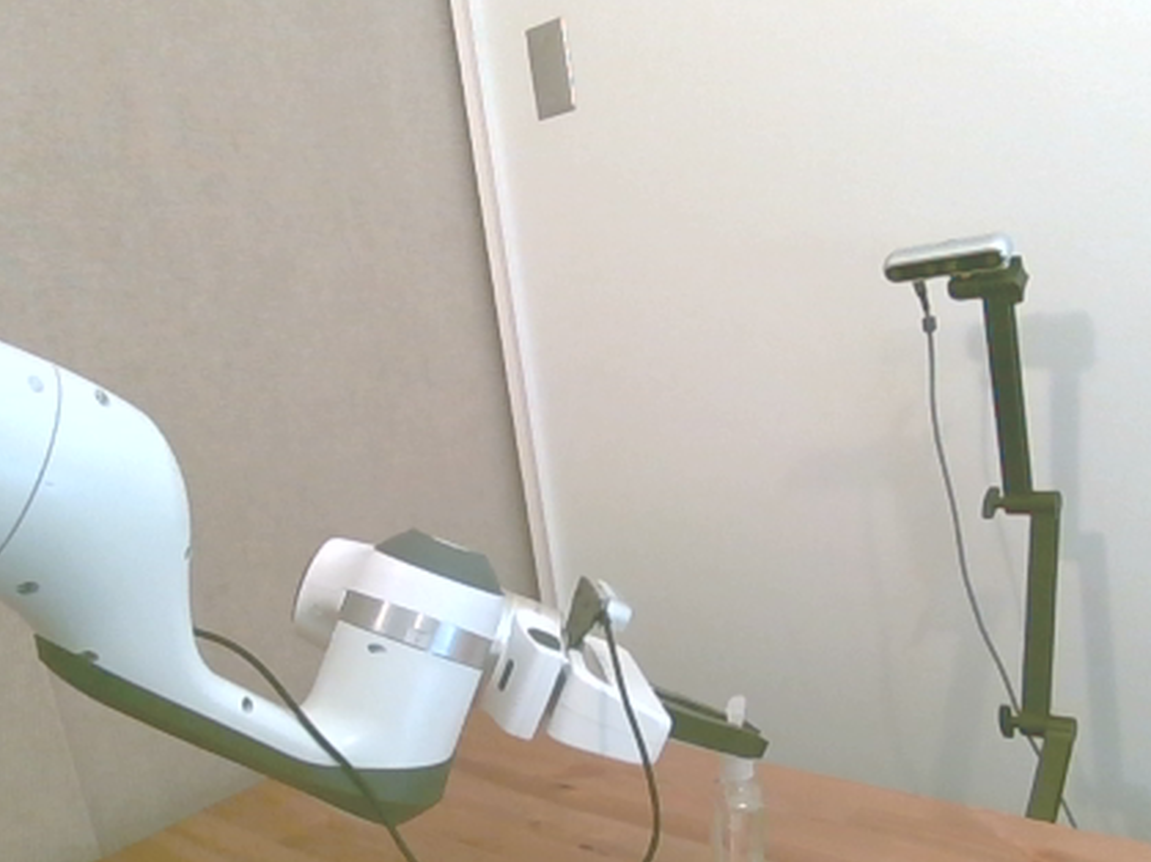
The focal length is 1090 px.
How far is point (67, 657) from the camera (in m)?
0.527
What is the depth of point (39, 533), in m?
0.480
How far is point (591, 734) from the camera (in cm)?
70.6
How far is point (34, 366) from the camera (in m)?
0.489
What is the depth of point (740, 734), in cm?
80.6
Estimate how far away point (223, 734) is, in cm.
57.8
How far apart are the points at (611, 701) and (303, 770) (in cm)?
19.7
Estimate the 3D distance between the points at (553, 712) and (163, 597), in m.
0.270
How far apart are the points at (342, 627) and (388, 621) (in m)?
0.039
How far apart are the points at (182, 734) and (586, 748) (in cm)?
25.2
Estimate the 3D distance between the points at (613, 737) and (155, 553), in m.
0.310
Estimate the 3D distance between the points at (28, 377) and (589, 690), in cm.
36.7
